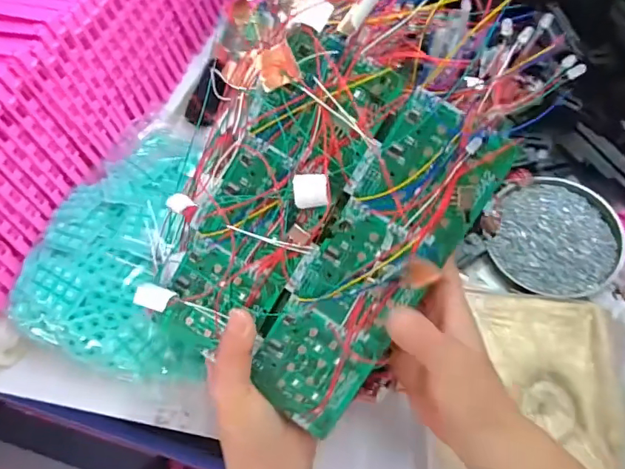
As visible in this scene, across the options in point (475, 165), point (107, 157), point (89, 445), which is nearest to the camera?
point (475, 165)

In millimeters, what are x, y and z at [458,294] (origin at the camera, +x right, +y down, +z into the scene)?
(101, 42, 328)

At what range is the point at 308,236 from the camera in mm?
295

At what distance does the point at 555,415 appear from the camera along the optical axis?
1.399 feet

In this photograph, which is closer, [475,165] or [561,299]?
[475,165]

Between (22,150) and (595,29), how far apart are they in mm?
611

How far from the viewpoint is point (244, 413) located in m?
0.31

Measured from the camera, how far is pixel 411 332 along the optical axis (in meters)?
0.28

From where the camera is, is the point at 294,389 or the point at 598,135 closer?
the point at 294,389

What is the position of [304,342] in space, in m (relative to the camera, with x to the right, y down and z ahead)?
(-0.005, 0.069, 0.307)

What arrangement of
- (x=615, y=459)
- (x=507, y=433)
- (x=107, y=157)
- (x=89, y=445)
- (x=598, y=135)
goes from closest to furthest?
(x=507, y=433), (x=615, y=459), (x=598, y=135), (x=107, y=157), (x=89, y=445)

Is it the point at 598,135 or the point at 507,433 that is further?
the point at 598,135

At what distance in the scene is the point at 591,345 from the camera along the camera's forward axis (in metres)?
0.43

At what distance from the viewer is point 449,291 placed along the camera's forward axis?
327 mm

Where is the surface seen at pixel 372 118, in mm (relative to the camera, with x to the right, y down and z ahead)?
(35, -67, 276)

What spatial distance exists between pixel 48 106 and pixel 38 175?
0.07m

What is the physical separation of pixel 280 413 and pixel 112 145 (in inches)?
16.01

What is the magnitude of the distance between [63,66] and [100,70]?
0.148 feet

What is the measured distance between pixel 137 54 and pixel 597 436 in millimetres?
619

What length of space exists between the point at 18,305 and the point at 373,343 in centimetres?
37.3

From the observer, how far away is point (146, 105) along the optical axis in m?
0.61

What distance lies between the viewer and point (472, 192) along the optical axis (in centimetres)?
26.7

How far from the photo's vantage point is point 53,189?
533 millimetres
